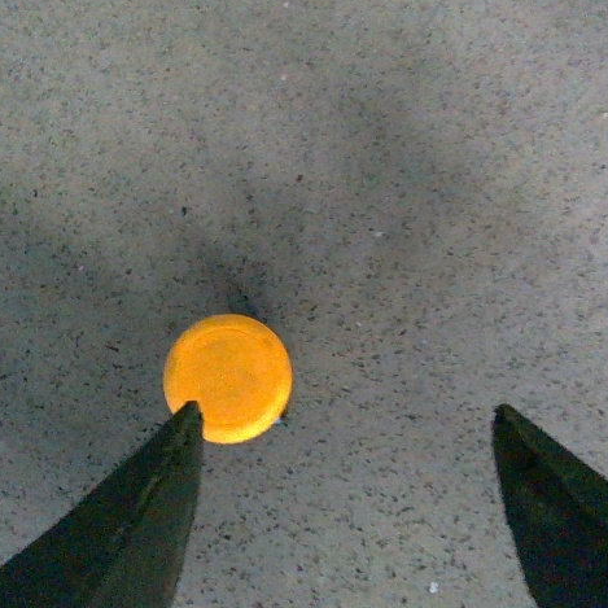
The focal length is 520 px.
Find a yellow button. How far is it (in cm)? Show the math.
Location: (228, 364)
Endpoints: (180, 337), (278, 417)
Apparent size = sqrt((278 - 180)**2 + (417 - 337)**2) = 127 px
Real size ~ 3.9 cm
Distance = focal length * real size / apparent size = 520 * 3.9 / 127 = 16.0 cm
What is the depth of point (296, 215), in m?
0.246
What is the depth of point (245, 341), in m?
0.157
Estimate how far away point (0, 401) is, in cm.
22.4
